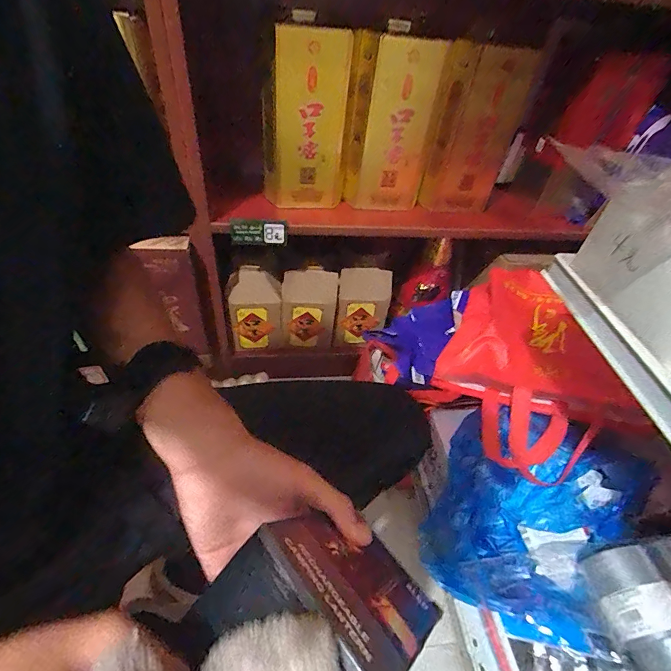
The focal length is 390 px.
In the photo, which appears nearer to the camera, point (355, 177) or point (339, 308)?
point (355, 177)

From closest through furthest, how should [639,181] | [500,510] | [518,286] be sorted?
[639,181] < [500,510] < [518,286]

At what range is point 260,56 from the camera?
58.6 centimetres

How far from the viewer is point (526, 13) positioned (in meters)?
0.476

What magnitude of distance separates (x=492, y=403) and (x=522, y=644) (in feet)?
1.048

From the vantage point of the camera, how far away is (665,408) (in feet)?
1.078

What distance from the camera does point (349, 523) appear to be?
0.268 metres

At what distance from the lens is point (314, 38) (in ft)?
1.834

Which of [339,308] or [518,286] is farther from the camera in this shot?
[339,308]

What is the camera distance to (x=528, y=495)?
520mm

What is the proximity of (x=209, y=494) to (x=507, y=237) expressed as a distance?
0.732m

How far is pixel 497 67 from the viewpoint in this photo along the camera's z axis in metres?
0.591

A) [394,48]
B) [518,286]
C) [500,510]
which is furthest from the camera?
[518,286]

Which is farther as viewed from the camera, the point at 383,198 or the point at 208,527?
the point at 383,198

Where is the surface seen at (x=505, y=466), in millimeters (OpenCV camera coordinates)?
(236, 181, 545)

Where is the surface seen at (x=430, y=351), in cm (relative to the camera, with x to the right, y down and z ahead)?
(19.0, 3.3, 78.5)

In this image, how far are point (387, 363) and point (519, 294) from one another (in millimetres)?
289

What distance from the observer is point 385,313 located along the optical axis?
2.989 ft

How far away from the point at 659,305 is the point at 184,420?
40.5cm

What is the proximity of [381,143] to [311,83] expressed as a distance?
15.3cm

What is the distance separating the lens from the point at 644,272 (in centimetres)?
34.3

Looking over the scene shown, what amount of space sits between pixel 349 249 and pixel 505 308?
34.4 cm

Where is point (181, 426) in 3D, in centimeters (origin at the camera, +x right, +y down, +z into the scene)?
(-11.4, 6.8, 29.2)
